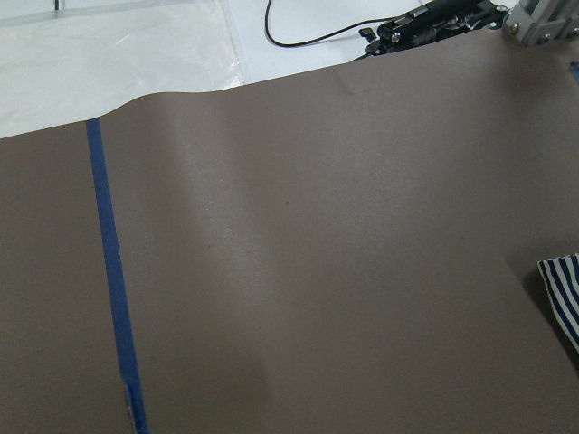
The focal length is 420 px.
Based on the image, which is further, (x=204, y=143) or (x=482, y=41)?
(x=482, y=41)

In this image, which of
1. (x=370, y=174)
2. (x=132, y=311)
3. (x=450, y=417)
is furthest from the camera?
(x=370, y=174)

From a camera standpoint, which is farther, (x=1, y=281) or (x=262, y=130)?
(x=262, y=130)

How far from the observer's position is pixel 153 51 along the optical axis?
506 mm

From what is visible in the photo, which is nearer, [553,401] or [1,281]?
[553,401]

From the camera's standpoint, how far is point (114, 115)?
32.8cm

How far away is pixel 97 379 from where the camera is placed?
0.785 feet

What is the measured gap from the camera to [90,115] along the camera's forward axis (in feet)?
1.50

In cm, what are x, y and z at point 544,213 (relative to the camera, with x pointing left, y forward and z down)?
(-18.0, 29.7, -0.4)

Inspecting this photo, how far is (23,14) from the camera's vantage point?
531mm

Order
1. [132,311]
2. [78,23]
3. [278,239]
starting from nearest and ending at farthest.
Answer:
[132,311] → [278,239] → [78,23]

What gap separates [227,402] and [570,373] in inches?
7.92

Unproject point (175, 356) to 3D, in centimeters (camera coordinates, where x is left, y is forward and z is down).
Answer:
(6.7, 24.6, 8.0)

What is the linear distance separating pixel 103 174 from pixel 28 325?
4.36 inches

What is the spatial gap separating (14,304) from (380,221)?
24.0 centimetres

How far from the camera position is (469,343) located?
0.25 metres

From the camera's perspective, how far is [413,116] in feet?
1.10

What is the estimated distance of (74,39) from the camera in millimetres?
512

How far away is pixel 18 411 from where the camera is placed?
231mm

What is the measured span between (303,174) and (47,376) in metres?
0.20

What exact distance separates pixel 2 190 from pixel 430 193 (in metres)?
0.30

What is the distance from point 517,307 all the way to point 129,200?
0.872 feet

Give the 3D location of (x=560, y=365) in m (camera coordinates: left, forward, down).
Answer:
(-0.161, 0.249, 0.087)
